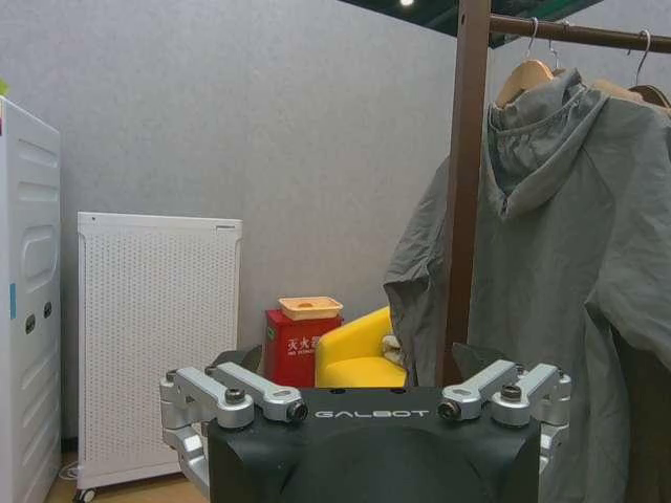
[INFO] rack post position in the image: (467, 189)
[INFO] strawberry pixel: Not in view.
